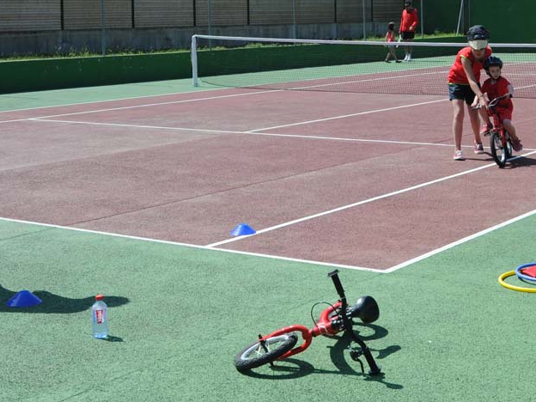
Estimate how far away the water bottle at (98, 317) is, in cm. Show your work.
Edges: (98, 294), (100, 339)
Actual size ~ 24.9 cm
Size in pixels = sqrt((100 - 98)**2 + (339 - 294)**2) = 45 px
Focal length ~ 1020 px
Distance from the camera = focal length * actual size / size in pixels = 1020 * 24.9 / 45 = 564.4 cm
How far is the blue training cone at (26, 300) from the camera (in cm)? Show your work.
Edges: (6, 302), (42, 302)
Actual size ~ 22.1 cm
Size in pixels = 42 - 6 = 36 px
Distance from the camera = focal length * actual size / size in pixels = 1020 * 22.1 / 36 = 626.2 cm
